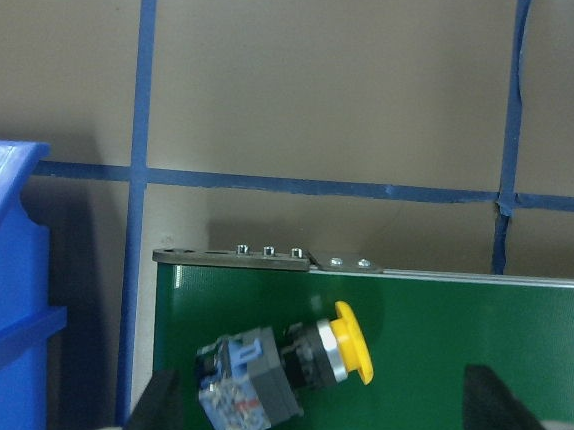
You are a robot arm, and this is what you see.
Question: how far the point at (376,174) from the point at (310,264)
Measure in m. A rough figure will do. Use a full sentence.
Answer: The distance of the point at (376,174) from the point at (310,264) is about 0.09 m.

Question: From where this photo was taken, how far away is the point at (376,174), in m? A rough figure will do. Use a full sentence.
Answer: The camera's distance to the point at (376,174) comes out to 0.31 m.

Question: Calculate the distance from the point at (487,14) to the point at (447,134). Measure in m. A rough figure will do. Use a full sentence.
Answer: The vector from the point at (487,14) to the point at (447,134) has a length of 0.08 m.

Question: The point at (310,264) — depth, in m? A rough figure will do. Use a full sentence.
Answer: Measured from the camera, the point at (310,264) is 0.25 m away.

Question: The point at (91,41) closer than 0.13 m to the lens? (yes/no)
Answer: no

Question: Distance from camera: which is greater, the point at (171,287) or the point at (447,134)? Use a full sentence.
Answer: As for the point at (171,287) and the point at (447,134), the farther away is the point at (447,134).

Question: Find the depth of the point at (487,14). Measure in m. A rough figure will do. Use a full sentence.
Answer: The point at (487,14) sits 0.30 m from the camera.

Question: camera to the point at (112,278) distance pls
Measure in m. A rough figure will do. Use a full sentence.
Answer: The z-distance from the camera to the point at (112,278) is 0.31 m.

